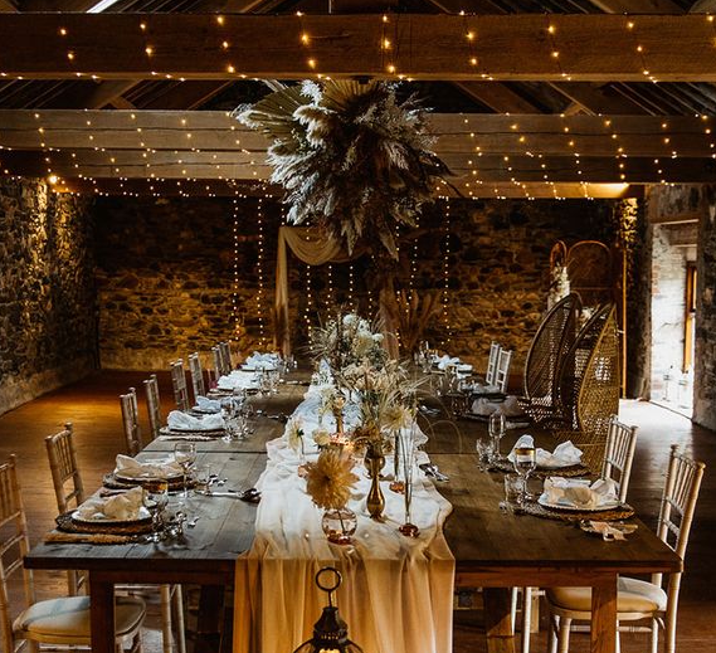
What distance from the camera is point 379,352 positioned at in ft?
16.3

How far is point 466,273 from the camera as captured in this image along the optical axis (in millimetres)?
14676

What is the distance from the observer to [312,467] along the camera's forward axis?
111 inches

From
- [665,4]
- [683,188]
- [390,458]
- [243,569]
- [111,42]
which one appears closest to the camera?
[243,569]

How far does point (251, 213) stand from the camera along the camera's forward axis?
48.2 ft

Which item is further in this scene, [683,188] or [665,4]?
[683,188]

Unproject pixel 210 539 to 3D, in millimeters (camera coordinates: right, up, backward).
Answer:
(-457, -659, -2998)

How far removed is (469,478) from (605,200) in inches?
432

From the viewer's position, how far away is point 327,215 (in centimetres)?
541

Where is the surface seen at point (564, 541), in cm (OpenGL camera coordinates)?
(64, -66, -300)

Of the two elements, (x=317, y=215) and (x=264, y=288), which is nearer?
(x=317, y=215)

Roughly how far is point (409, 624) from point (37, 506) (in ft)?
14.4

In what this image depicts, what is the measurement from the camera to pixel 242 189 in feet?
39.0

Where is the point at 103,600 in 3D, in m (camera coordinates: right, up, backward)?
(-0.76, -0.82, -2.89)

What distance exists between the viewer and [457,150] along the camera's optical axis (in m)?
8.60

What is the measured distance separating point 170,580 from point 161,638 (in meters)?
1.58

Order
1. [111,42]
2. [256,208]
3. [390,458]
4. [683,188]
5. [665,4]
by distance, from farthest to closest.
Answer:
1. [256,208]
2. [683,188]
3. [665,4]
4. [111,42]
5. [390,458]

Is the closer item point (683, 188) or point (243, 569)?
point (243, 569)

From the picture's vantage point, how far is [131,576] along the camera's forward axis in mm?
2828

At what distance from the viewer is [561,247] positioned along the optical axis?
43.7 feet

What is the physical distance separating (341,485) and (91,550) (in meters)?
0.78

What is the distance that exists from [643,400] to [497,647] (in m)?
9.07

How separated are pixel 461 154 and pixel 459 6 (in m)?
1.65
